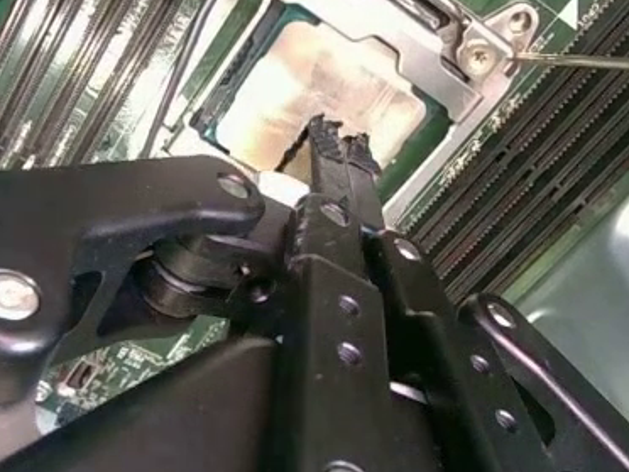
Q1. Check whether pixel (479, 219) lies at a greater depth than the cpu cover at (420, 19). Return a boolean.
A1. true

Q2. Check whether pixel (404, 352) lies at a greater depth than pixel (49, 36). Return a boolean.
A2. false

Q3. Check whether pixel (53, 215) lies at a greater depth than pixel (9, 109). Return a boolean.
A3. false

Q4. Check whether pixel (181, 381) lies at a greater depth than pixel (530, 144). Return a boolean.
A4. false

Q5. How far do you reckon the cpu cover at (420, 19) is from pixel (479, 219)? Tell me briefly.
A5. That's roughly 2.5 inches.

